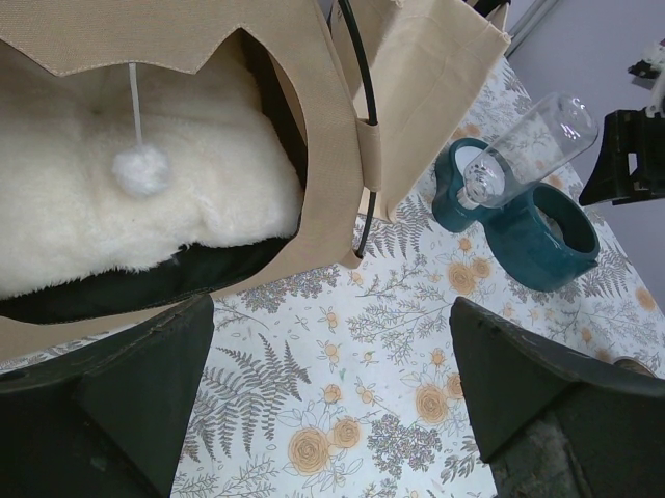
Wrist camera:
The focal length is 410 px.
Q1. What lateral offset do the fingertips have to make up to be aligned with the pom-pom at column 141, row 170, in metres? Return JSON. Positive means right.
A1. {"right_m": -0.137}

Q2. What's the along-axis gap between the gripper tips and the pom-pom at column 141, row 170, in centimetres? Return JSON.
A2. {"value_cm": 14.9}

